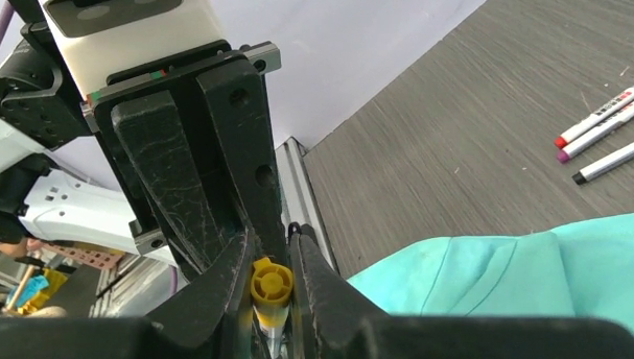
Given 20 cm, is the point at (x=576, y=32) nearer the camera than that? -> nope
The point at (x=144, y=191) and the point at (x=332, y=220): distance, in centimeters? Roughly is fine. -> Roughly 42 cm.
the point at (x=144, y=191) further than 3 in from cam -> yep
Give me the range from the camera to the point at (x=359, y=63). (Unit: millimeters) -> Approximately 695 mm.
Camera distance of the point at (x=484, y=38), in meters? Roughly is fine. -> Roughly 0.58 m.
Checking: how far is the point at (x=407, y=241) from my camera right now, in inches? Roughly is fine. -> It's roughly 19 in from the lens.
